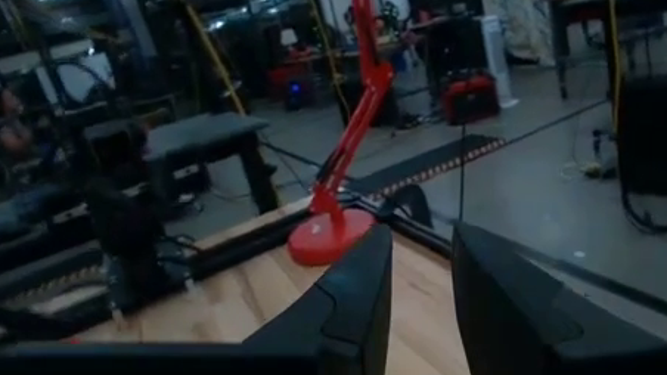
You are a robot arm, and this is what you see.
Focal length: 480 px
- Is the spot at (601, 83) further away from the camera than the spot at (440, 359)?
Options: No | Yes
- Yes
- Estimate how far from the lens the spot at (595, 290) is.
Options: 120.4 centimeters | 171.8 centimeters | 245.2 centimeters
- 171.8 centimeters
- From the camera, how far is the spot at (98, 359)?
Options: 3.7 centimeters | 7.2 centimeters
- 3.7 centimeters
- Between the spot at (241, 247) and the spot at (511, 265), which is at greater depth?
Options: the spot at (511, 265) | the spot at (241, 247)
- the spot at (241, 247)
